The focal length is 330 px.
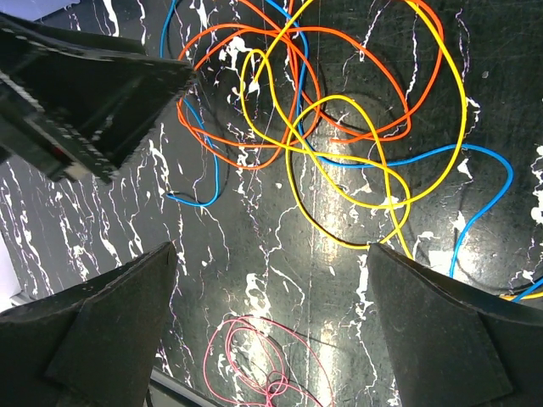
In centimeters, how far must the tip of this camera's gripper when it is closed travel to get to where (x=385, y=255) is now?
4.9

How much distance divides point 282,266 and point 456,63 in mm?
186

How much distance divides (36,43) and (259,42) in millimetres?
131

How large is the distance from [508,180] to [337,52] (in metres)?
0.118

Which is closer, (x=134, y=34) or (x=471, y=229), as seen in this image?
(x=471, y=229)

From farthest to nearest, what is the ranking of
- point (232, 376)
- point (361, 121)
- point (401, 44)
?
1. point (232, 376)
2. point (361, 121)
3. point (401, 44)

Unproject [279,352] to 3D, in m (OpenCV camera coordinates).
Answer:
(0.004, 0.138, 0.314)

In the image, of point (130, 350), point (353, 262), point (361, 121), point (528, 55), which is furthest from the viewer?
point (353, 262)

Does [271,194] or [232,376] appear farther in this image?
[232,376]

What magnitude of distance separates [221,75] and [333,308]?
200 millimetres

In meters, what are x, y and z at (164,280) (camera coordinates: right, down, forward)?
(-0.044, 0.029, 0.132)

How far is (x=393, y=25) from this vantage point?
0.181 meters

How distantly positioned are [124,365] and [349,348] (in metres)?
0.214

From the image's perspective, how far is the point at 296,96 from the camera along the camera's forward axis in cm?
21.8

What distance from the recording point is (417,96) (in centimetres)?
18.7

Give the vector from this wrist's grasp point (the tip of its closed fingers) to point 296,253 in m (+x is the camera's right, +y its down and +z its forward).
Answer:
(0.019, 0.017, 0.117)

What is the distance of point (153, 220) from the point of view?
0.346 m

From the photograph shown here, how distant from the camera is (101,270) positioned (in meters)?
0.439

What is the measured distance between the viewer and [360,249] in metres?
0.236

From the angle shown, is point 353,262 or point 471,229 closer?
point 471,229

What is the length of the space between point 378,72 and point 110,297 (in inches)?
7.08

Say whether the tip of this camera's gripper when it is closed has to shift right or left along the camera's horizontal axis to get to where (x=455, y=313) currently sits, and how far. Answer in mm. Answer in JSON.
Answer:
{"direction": "right", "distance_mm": 45}

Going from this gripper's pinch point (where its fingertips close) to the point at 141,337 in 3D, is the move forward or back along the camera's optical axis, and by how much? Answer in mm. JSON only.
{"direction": "back", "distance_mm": 39}

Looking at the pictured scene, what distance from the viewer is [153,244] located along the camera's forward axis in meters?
0.359

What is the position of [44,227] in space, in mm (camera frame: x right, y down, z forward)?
(-338, 30, 483)

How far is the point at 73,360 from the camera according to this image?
7.3 cm

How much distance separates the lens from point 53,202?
44.2 centimetres
